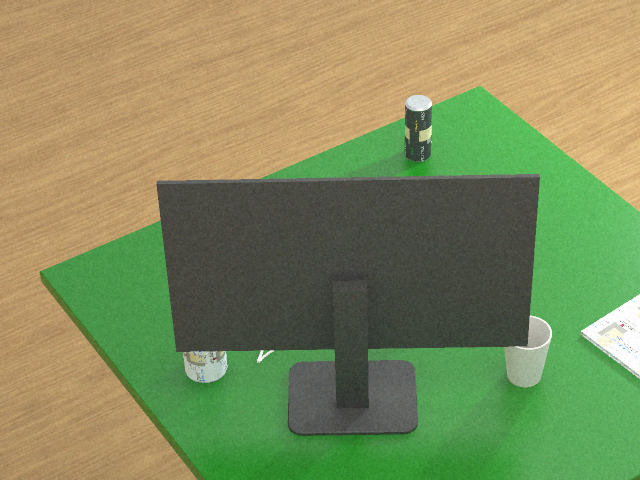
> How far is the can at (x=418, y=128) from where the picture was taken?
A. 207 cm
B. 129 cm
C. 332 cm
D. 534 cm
C
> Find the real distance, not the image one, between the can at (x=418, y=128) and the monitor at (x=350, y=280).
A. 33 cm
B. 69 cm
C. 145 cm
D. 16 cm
B
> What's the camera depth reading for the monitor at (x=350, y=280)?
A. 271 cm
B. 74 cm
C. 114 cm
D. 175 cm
A
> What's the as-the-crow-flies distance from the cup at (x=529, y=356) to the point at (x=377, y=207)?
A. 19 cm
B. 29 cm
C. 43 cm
C
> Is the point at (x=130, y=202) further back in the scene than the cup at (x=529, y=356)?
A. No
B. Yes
B
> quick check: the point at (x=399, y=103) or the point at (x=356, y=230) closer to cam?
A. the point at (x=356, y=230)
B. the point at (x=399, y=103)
A
